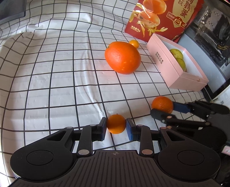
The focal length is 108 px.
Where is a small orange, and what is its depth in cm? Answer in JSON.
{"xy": [116, 126], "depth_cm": 14.0}
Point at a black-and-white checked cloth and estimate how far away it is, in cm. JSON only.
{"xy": [50, 71], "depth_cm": 19.3}
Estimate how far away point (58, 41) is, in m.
0.254
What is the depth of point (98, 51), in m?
0.272
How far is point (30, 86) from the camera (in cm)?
16.1
